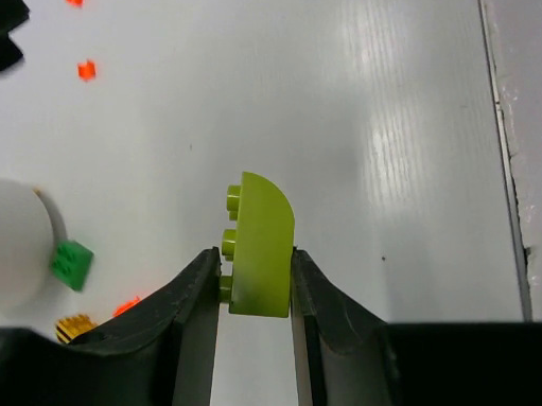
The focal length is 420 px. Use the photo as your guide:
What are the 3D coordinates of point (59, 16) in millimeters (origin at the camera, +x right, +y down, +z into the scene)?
(-243, -215, 478)

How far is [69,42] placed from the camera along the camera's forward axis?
0.470 meters

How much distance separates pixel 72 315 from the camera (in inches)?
17.77

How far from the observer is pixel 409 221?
12.27 inches

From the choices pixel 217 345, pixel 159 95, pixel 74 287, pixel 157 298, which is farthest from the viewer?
pixel 74 287

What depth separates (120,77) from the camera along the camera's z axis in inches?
17.18

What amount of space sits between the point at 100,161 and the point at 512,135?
384mm

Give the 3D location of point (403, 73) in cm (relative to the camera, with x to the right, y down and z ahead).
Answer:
(10.1, -9.9, 31.7)

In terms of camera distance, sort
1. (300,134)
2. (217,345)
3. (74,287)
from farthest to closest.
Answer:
(74,287)
(217,345)
(300,134)

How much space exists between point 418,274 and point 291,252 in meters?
0.202

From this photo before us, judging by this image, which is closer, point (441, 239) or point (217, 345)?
point (441, 239)

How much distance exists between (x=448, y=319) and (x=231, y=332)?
182mm

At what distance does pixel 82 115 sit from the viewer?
45.8 centimetres

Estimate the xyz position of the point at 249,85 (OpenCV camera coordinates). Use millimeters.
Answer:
(-19, -105, 372)

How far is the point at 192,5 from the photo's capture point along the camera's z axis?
400 millimetres

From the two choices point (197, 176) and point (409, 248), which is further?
point (197, 176)

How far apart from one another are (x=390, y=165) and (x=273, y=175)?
3.91 inches

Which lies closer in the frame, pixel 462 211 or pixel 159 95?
pixel 462 211

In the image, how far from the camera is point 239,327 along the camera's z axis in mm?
369

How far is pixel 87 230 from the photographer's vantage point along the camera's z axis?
449 millimetres

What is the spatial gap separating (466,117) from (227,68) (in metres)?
0.209

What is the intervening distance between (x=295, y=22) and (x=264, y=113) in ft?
0.267

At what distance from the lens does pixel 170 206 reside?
0.404 m
